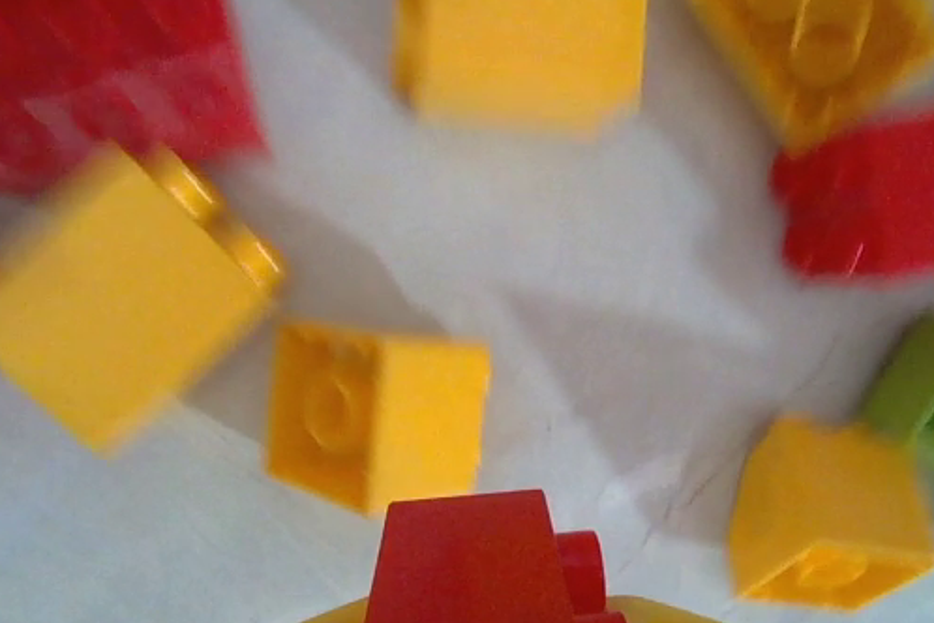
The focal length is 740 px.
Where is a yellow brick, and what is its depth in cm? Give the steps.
Location: (122, 297)
Opposite edges: (20, 388), (218, 196)
Apparent span = √((218 - 20)² + (388 - 196)²) = 276 px
True span ≈ 4.4 cm
Depth = focal length · true span / apparent span = 740 · 4.4 / 276 = 11.8 cm
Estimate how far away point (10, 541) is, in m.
0.15
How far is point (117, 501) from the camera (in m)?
0.15
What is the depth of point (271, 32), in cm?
14.6
